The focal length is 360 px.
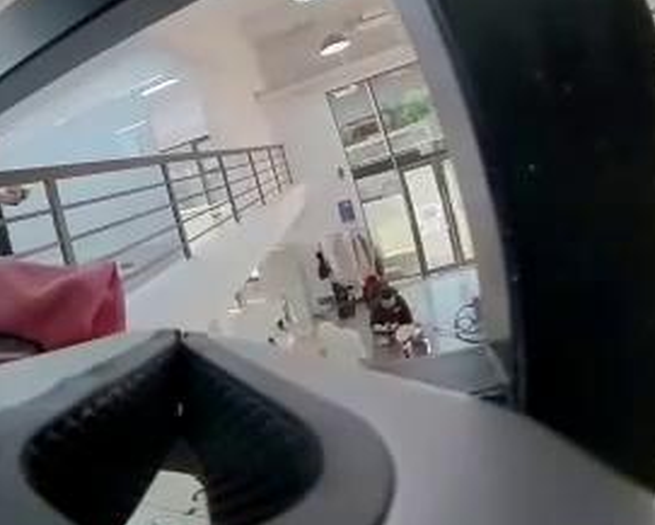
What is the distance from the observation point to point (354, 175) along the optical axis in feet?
24.146

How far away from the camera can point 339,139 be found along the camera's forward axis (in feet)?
23.208

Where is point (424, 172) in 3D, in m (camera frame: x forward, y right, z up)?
(7.345, 1.926, 1.654)

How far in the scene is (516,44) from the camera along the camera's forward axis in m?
0.088

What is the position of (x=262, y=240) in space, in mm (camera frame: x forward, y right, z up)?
(3939, -679, 220)

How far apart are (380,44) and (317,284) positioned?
4.839 metres

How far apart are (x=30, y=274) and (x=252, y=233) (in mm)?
3742

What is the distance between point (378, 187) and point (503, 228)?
753.4 cm

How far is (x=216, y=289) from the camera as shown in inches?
106.03

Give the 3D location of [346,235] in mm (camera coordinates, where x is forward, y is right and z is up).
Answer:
(7467, 380, 509)

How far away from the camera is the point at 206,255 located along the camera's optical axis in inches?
114.73

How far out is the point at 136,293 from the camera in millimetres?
2024

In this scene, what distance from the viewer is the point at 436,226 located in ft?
25.119

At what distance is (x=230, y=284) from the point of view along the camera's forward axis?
2.983 metres

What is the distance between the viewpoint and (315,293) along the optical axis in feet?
26.180
